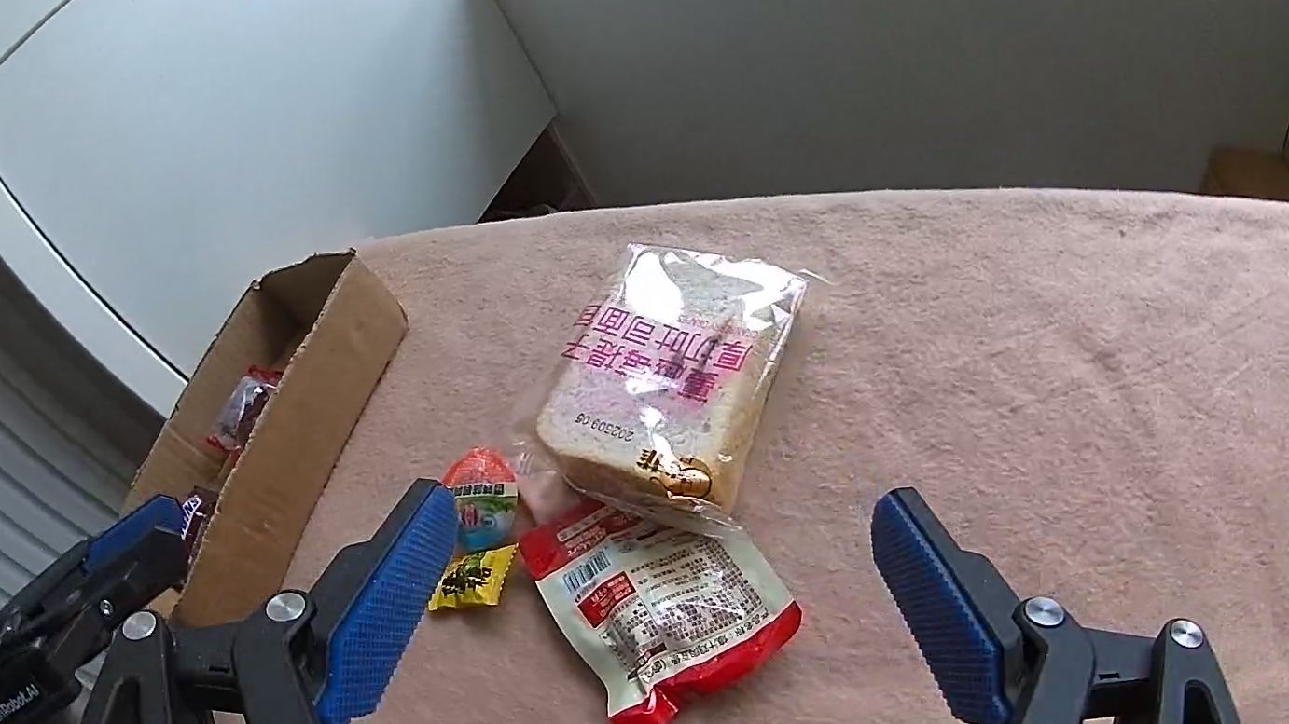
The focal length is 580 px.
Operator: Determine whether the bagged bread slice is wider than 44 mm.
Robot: yes
